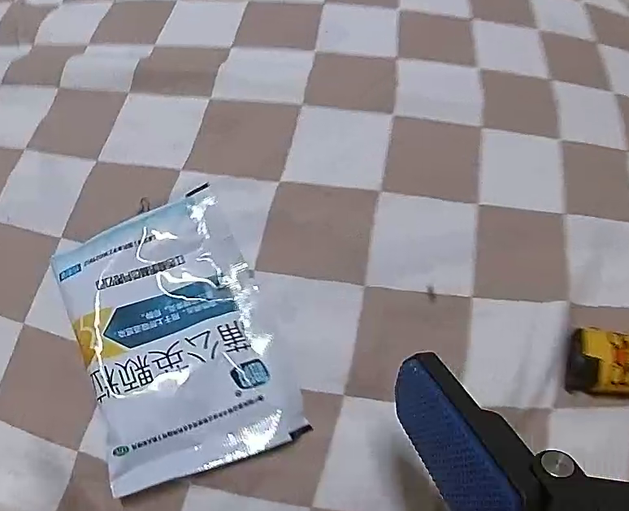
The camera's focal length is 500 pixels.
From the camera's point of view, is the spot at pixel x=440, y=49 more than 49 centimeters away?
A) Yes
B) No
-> B) No
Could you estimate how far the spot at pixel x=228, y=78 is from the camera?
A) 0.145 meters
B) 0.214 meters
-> B) 0.214 meters
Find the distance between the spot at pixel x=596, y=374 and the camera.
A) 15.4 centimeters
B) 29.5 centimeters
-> A) 15.4 centimeters
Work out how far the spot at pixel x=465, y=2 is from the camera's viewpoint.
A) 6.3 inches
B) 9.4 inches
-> B) 9.4 inches
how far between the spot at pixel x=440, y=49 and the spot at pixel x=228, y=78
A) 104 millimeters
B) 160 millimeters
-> A) 104 millimeters
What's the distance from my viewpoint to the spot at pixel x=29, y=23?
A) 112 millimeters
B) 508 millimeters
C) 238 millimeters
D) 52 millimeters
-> C) 238 millimeters
